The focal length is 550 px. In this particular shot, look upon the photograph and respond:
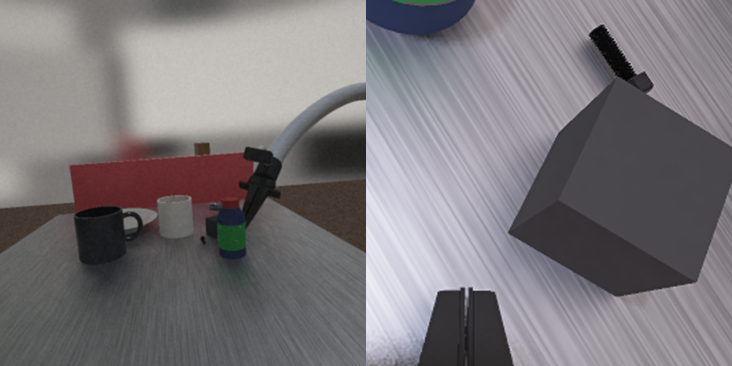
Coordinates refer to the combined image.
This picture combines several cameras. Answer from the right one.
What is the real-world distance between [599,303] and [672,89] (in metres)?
0.08

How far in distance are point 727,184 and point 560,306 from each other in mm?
55

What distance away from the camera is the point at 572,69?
0.18 meters

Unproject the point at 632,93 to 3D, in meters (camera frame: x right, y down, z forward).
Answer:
(0.020, -0.022, 0.139)

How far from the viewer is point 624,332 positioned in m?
0.16

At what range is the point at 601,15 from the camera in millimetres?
191

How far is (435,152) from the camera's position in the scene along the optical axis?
0.15 m

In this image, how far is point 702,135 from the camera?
0.14m

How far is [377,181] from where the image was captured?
0.15 m

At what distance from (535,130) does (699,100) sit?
62 millimetres

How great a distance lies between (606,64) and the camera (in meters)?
0.19

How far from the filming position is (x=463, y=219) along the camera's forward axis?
0.15 m

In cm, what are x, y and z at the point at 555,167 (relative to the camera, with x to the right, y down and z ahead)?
(0.2, -0.4, 14.6)

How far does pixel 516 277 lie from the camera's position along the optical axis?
15.3 centimetres

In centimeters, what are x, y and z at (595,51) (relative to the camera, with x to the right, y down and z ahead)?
(1.5, -4.4, 18.6)
